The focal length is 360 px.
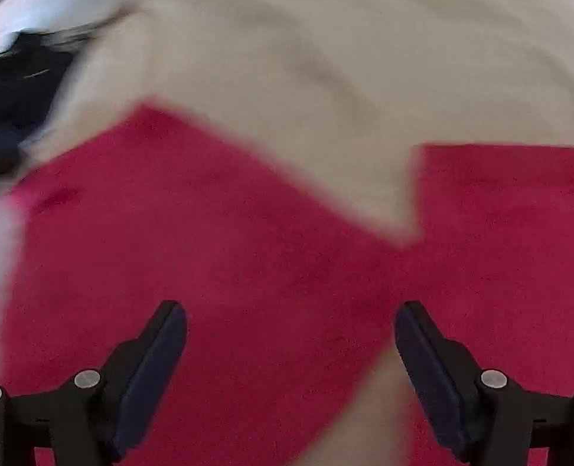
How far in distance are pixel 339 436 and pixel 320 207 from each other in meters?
0.114

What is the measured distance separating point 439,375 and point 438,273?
90 mm

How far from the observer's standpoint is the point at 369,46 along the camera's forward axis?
0.759 ft

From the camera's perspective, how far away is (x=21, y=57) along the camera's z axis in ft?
0.939

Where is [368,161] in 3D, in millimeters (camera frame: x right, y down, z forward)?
(45, -39, 195)

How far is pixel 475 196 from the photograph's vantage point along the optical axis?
173mm

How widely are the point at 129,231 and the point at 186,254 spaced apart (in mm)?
41

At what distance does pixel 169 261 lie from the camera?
0.187 metres

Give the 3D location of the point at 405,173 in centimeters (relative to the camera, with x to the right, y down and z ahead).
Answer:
(6.4, -3.2, 18.7)

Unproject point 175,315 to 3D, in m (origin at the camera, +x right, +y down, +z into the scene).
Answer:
(-0.036, 0.027, 0.110)

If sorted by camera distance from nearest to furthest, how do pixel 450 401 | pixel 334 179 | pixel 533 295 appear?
pixel 450 401 → pixel 533 295 → pixel 334 179

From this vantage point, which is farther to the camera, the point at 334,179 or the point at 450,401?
the point at 334,179

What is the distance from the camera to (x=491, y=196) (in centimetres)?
17.1

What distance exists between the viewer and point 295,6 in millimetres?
261

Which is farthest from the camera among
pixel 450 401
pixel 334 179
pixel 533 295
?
pixel 334 179

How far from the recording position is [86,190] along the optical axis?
0.211 meters

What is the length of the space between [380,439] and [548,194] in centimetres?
15.5

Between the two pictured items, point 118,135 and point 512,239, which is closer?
point 512,239

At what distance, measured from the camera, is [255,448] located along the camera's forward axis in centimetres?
14.6

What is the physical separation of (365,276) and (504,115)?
0.138 meters

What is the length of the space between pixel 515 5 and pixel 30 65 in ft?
1.593

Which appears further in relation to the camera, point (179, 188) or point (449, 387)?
point (179, 188)

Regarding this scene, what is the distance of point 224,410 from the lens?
0.155 meters
